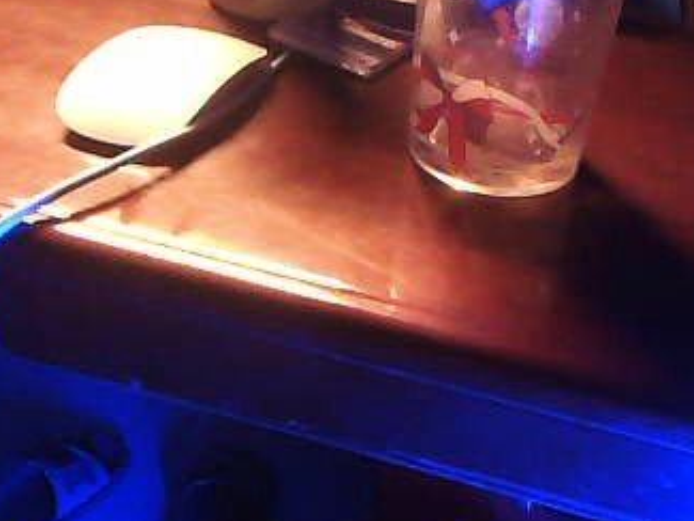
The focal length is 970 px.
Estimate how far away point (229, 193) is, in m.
0.37
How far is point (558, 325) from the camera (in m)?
0.33
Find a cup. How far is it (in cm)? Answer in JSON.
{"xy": [509, 71], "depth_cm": 35.9}
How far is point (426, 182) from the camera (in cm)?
39.6
